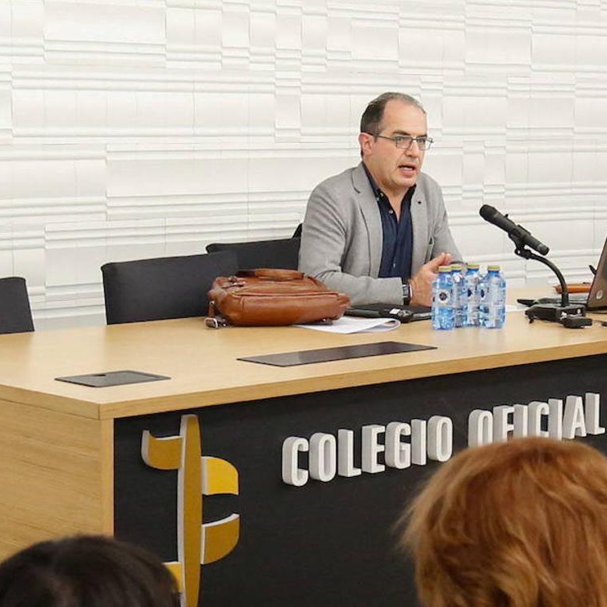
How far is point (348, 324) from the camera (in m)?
3.889
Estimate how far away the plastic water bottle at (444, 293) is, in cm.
386.9
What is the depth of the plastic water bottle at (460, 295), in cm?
391.0
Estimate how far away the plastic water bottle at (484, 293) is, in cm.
389.6
